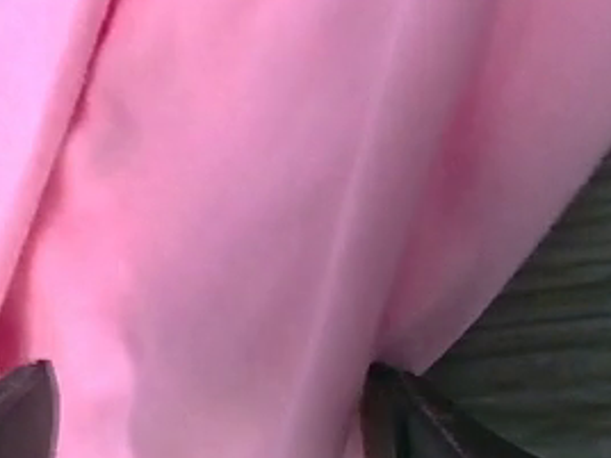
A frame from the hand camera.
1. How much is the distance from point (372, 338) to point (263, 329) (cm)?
Straight line: 1.9 cm.
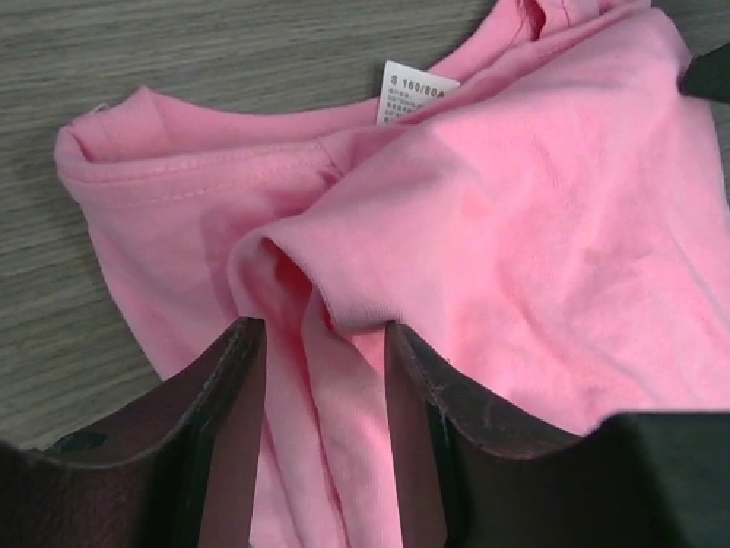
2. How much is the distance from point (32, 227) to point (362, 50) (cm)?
Straight line: 12.6 cm.
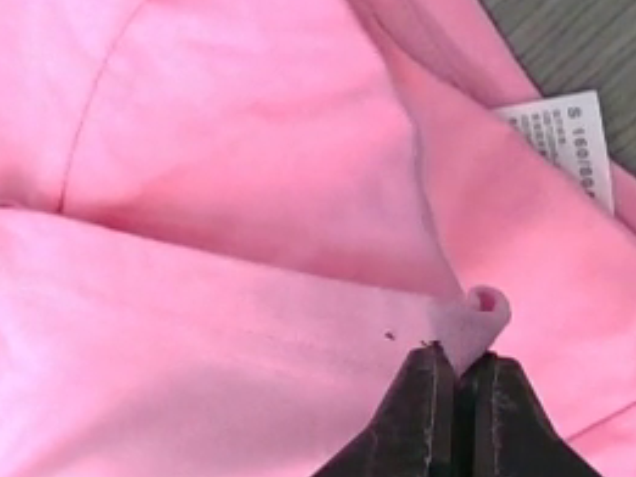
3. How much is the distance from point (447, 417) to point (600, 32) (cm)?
Straight line: 13.4 cm.
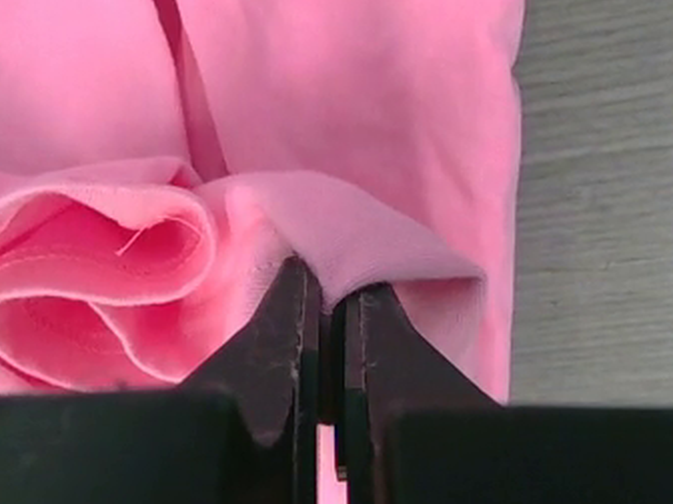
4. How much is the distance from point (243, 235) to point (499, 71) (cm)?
Straight line: 8.6 cm.
